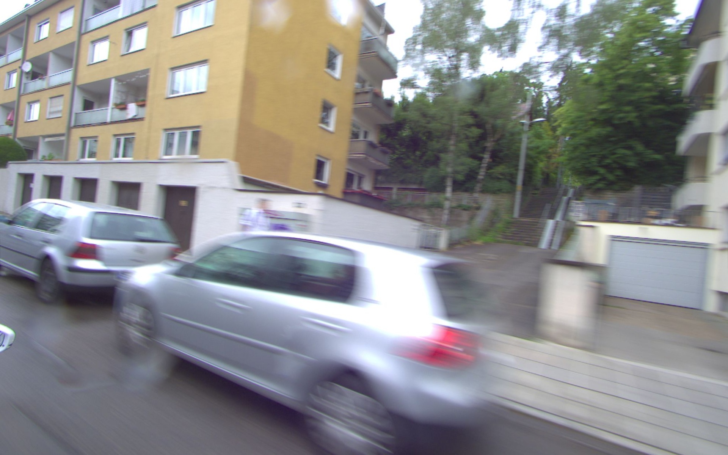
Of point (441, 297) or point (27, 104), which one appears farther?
point (27, 104)

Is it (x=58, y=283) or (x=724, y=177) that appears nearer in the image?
(x=58, y=283)

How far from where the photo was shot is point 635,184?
23.7 meters

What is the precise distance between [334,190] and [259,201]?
11214mm

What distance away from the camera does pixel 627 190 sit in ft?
76.9

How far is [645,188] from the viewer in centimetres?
1988

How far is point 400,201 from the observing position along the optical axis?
27.0m

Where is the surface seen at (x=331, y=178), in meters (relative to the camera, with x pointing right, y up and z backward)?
(-1.88, 3.15, -20.54)

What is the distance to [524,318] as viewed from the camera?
24.1 feet

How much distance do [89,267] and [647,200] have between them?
944 inches

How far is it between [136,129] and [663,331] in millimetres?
23017

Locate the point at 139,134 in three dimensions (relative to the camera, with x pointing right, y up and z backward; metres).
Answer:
(-11.52, 5.08, -19.06)

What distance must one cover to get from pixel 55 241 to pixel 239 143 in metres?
10.5

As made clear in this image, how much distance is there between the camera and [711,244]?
1386 cm

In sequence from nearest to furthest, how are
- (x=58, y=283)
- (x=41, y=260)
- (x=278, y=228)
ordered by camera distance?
(x=58, y=283)
(x=41, y=260)
(x=278, y=228)

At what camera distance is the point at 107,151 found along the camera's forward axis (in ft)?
67.9

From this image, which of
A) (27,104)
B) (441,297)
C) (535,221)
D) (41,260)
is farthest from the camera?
(27,104)

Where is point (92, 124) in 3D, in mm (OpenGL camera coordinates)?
(-16103, 6450, -22070)

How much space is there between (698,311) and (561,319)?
12.2 m

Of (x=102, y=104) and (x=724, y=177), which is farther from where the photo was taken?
(x=102, y=104)

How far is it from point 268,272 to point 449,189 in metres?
21.4

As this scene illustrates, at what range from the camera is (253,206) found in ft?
32.6

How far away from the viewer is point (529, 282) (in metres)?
10.7
